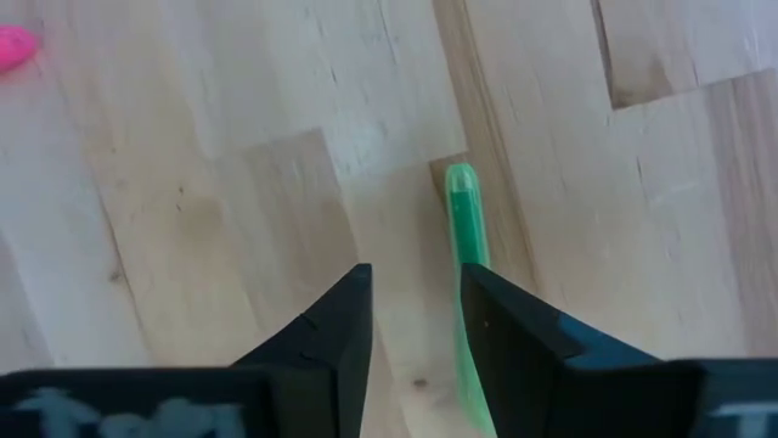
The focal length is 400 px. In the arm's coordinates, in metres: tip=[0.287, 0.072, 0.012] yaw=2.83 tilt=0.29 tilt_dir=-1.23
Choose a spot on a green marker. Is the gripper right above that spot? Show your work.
Green marker: pixel (463, 190)
Where the gripper would land: (431, 261)
Gap right in the image: about 0.010 m
Gap up in the image: about 0.024 m
Image right, in the arm's axes = (cos(yaw), sin(yaw)) = (cos(2.83), sin(2.83)) = (-0.952, 0.307)
Image up, in the arm's axes = (-sin(yaw), cos(yaw)) = (-0.307, -0.952)
Move = gap right * image right + gap up * image up = 0.010 * (-0.952, 0.307) + 0.024 * (-0.307, -0.952) = (-0.017, -0.020) m
Target = tip + move = (0.287, 0.072) + (-0.017, -0.020) = (0.270, 0.052) m
Distance to move = sqrt((-0.017)^2 + (-0.020)^2) = 0.026 m
Lined up (within 0.02 m)? 0.026 >= 0.02, so no
